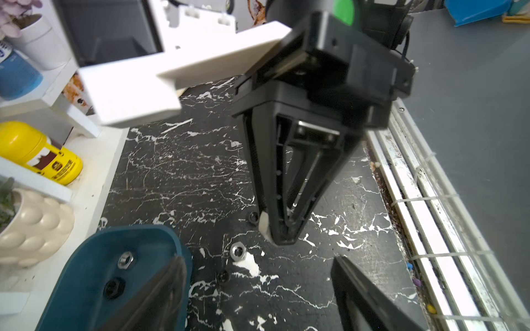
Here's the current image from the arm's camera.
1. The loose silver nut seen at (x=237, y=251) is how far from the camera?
roughly 11.2 in
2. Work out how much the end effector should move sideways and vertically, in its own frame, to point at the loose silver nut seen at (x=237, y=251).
1.3 in left; 6.2 in down
